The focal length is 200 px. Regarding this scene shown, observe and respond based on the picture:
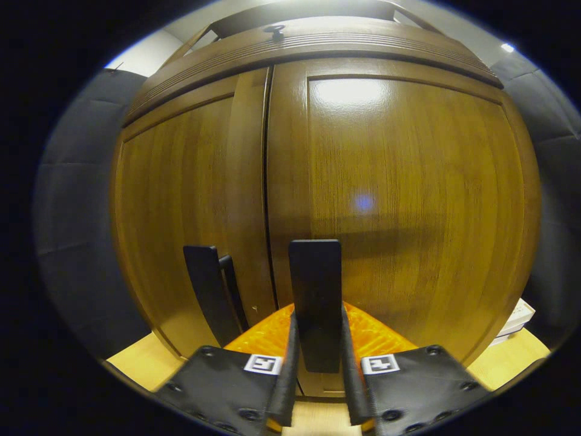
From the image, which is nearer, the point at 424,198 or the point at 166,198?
the point at 424,198

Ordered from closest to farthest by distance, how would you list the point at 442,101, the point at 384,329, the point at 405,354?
the point at 405,354 → the point at 384,329 → the point at 442,101

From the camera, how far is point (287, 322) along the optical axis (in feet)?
0.348

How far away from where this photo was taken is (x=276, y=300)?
146 millimetres

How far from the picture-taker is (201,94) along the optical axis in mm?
156

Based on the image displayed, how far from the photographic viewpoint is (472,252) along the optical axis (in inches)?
4.46

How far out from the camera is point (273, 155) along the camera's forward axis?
0.139 meters

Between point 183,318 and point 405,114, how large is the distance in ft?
1.103

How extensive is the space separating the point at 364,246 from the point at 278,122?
0.126 meters

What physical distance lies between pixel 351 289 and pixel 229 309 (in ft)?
0.316

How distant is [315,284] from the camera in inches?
4.16

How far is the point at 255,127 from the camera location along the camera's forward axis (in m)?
0.138

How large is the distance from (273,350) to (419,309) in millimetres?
136

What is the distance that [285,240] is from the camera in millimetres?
141

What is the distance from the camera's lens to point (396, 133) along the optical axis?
0.394 ft

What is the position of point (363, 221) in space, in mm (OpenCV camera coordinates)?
(52, 3, 132)

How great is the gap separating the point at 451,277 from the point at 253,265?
17.1 cm

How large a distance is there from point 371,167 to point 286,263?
0.334 ft

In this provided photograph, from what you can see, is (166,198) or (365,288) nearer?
(365,288)

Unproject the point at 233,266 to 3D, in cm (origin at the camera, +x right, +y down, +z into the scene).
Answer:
(-4.7, 4.4, 14.9)

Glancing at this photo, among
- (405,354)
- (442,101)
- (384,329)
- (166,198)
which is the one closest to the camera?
(405,354)

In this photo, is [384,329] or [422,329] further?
[422,329]

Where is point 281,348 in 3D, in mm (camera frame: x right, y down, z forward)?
(-8, 73, 77)
